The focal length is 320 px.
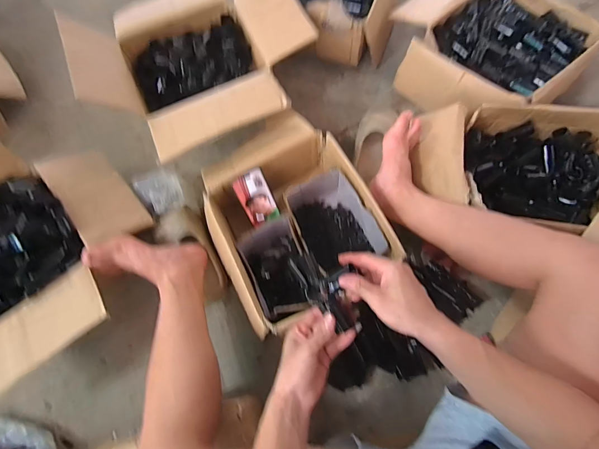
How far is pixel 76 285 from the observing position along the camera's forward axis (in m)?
0.597

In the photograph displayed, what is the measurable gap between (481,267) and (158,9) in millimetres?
987

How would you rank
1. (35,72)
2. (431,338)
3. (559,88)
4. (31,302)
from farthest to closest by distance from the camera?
(35,72)
(559,88)
(31,302)
(431,338)

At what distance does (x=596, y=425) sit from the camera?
343 millimetres

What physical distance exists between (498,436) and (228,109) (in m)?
0.739

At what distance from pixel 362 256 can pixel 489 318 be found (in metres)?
0.405

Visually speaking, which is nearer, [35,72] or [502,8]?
[502,8]

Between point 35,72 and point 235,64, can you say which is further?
point 35,72

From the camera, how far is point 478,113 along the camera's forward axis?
0.737 m

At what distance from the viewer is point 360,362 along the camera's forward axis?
2.098 ft

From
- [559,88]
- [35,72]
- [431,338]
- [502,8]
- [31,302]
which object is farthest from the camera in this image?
[35,72]

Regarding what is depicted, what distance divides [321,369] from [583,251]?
0.409m

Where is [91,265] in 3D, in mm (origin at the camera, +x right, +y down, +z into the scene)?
(-395, 78, 616)

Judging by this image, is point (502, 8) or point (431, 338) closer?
point (431, 338)

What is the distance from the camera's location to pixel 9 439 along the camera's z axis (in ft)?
2.105

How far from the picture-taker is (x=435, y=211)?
616 mm

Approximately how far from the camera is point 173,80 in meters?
0.846

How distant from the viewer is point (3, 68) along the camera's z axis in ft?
2.982

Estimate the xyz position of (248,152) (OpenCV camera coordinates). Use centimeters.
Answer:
(-11.2, -16.1, 72.0)

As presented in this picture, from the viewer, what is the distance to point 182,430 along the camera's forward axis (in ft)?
1.543

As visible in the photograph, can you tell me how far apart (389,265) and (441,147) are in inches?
15.86

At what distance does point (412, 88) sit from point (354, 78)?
17.2 centimetres

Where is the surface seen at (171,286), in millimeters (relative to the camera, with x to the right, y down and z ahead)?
(-242, 117, 612)
